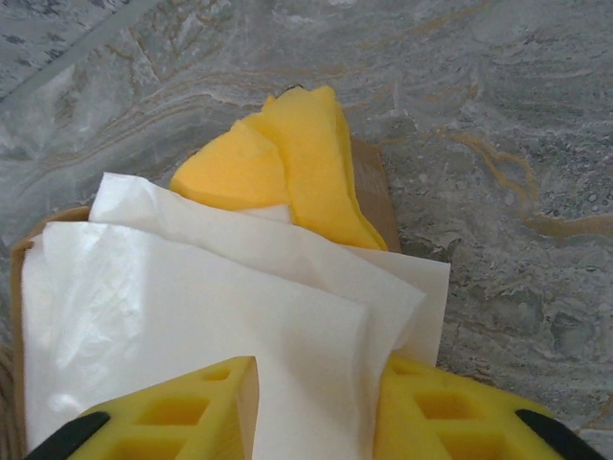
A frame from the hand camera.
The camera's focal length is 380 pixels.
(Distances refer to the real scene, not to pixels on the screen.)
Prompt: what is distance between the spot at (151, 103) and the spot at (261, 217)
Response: 18.0 cm.

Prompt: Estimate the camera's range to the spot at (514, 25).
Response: 13.8 cm.

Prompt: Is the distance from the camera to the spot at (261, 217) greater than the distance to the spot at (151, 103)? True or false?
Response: False.

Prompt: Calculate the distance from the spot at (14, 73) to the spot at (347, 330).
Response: 42.1 cm.

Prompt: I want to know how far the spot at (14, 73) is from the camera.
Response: 34.8 cm.

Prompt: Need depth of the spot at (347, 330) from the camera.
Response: 8.9 cm.

